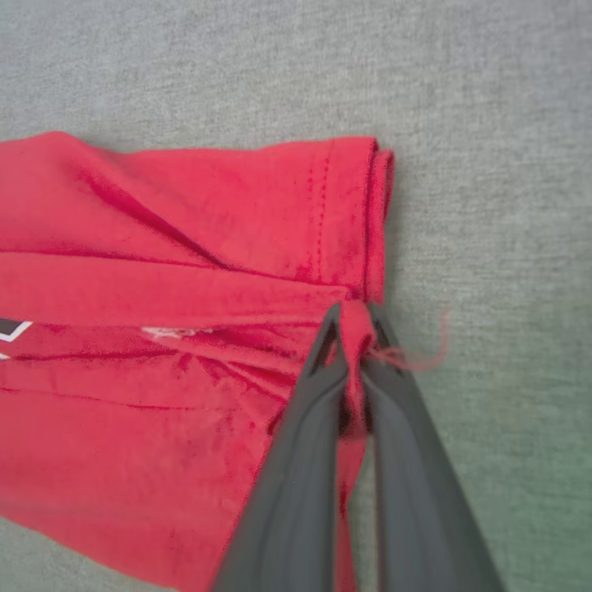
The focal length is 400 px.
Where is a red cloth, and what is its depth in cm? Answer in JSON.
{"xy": [171, 260], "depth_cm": 13.6}
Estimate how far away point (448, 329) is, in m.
0.110
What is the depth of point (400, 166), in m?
0.118
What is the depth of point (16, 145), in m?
0.164
